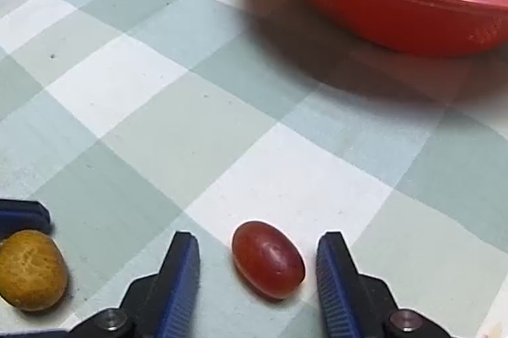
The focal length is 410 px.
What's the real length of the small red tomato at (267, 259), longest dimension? Around 2.6cm, longest side.
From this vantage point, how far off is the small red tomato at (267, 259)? I'd estimate 11.6cm.
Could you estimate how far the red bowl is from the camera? Around 15.3cm.
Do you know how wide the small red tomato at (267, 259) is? Just about 1.7cm.
